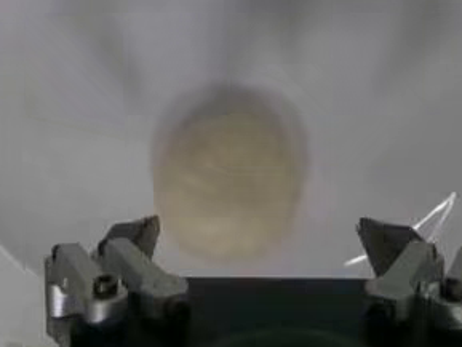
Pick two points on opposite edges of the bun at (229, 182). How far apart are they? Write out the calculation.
Actual span ≈ 9.1 cm
Opposite edges: (185, 118), (274, 246)
Apparent span = √((274 - 185)² + (246 - 118)²) = 156 px
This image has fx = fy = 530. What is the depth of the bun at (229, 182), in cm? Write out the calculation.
Depth = focal length × actual span / apparent span = 530 × 9.1 / 156 = 30.9 cm
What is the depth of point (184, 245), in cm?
29.4
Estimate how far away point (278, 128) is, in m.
0.300
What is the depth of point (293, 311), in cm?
15.1
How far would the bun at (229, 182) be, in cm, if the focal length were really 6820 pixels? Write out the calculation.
Depth = focal length × actual span / apparent span = 6820 × 9.1 / 156 = 397.8 cm
